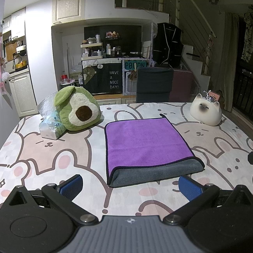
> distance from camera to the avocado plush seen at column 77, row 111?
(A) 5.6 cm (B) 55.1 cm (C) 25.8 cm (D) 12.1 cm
(B) 55.1 cm
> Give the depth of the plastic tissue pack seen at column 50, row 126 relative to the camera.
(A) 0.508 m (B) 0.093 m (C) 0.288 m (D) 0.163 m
(A) 0.508 m
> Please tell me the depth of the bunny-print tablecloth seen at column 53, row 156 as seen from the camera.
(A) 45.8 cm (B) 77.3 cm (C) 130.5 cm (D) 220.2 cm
(A) 45.8 cm
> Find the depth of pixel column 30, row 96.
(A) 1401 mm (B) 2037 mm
(B) 2037 mm
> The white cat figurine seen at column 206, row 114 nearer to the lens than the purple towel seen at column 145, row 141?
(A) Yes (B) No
(B) No
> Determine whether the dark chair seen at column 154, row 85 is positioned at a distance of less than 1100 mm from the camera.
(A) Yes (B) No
(B) No
